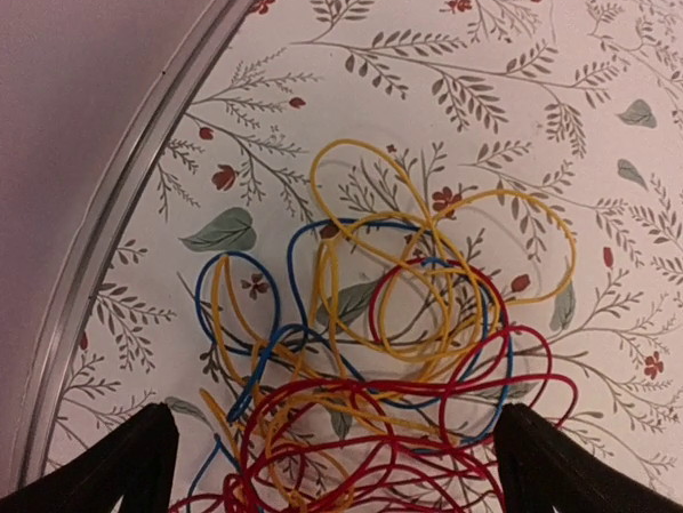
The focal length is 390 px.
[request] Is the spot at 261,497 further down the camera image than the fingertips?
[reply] yes
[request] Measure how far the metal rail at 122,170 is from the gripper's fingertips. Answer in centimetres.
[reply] 16.6 cm
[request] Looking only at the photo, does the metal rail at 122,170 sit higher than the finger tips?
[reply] yes
